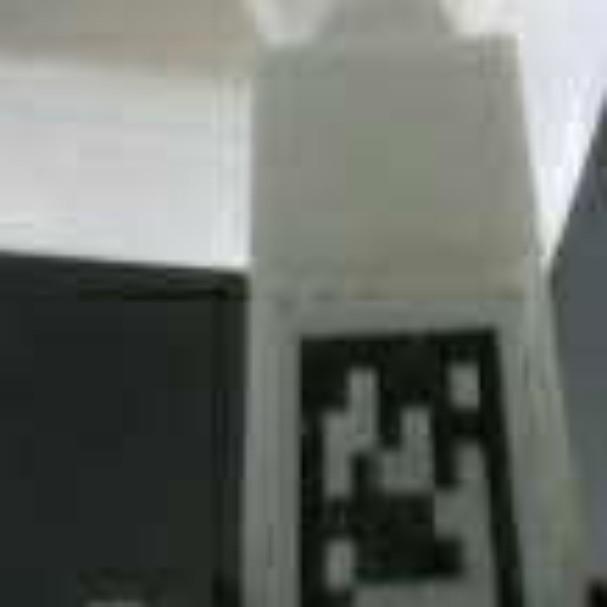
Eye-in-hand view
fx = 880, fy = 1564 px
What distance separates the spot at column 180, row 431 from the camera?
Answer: 239 mm
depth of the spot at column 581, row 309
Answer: 219 mm
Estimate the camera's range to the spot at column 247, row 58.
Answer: 145 mm
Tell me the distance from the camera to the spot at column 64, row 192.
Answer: 153 mm
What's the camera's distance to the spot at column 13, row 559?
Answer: 266 mm
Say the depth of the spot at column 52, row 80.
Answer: 142 mm
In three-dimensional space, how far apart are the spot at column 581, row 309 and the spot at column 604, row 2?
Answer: 91 mm
